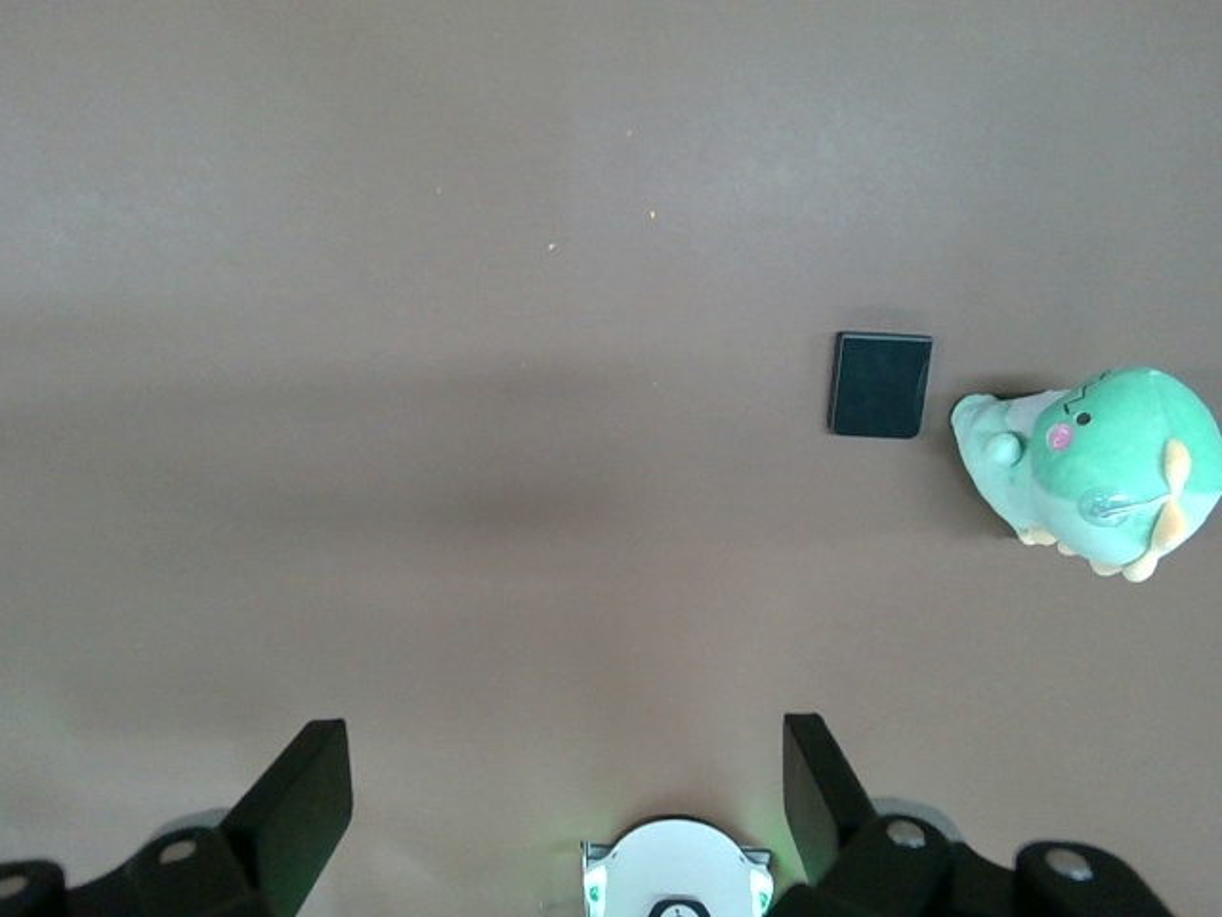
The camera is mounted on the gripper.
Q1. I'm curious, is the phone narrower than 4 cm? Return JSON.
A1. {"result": false}

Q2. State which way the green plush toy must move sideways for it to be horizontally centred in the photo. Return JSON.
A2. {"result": "left"}

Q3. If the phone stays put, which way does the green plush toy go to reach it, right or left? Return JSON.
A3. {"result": "left"}

